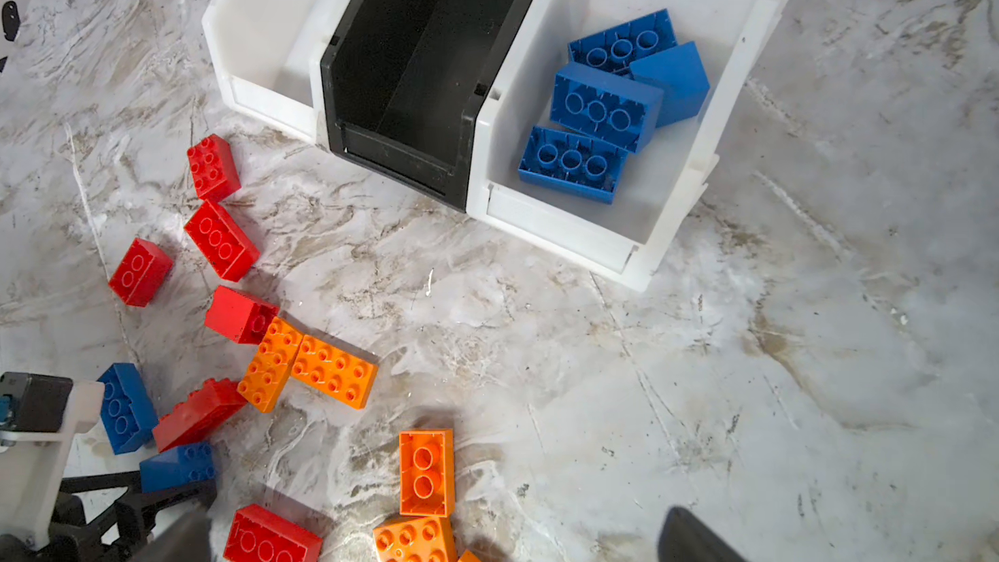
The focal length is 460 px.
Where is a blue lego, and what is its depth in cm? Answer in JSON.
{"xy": [570, 163], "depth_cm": 30.6}
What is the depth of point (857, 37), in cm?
28.1
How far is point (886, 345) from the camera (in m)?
0.25
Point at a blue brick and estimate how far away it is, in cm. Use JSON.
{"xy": [130, 418], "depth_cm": 37.9}
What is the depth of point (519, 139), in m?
0.31
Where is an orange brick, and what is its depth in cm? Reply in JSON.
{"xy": [415, 543], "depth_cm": 29.0}
